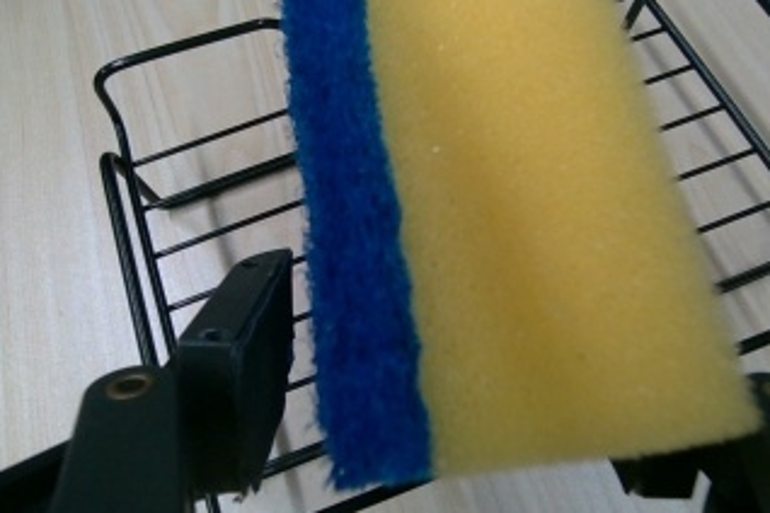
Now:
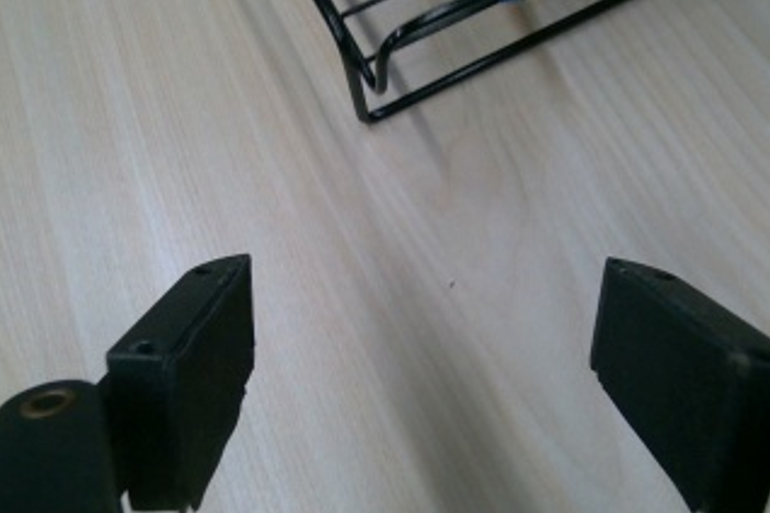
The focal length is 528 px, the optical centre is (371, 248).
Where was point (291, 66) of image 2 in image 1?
hidden
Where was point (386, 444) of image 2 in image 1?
out of view
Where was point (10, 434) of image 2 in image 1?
on the gripper
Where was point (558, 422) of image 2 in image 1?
out of view
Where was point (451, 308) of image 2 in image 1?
out of view
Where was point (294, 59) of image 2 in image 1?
hidden
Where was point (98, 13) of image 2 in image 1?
out of view
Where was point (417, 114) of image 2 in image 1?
[292, 477]
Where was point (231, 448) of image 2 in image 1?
out of view
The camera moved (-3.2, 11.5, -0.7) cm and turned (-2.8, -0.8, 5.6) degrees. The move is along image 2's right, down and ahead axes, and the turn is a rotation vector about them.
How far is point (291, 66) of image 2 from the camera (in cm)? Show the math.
In image 1: hidden, so can't triangulate
Depth ~ 19.4 cm
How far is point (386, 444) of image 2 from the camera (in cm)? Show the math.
In image 1: out of view, so can't triangulate
Depth ~ 15.3 cm
